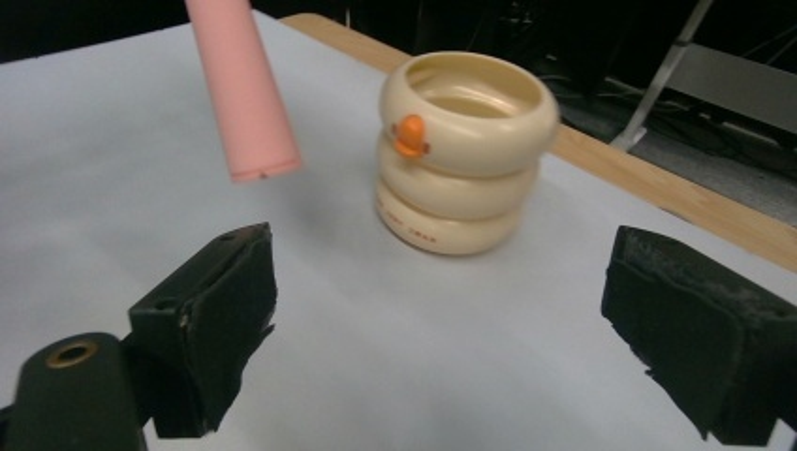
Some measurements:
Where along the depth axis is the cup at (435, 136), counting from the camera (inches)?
I'd estimate 8.0 in.
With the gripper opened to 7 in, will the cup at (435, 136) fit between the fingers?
yep
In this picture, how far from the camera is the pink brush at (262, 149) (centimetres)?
Close to 15.4 cm.
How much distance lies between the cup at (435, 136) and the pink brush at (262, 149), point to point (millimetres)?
Straight line: 87 mm.
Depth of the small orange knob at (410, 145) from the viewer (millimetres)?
Close to 210 mm.
